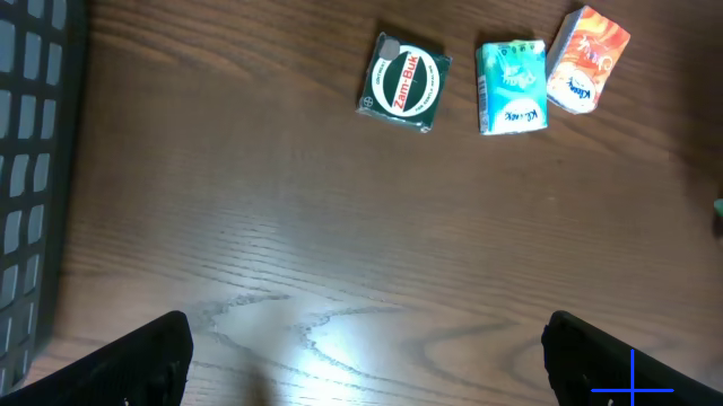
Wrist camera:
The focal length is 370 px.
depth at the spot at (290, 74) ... 30.6 centimeters
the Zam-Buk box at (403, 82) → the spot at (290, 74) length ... 9.5 centimeters
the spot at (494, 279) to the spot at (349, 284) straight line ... 14.0 centimeters
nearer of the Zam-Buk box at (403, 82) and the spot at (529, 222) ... the Zam-Buk box at (403, 82)
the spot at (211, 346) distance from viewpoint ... 33.0 centimeters
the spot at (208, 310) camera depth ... 32.5 centimeters
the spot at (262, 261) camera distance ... 32.5 centimeters
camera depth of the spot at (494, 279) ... 35.4 centimeters
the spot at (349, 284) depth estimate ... 33.7 centimeters
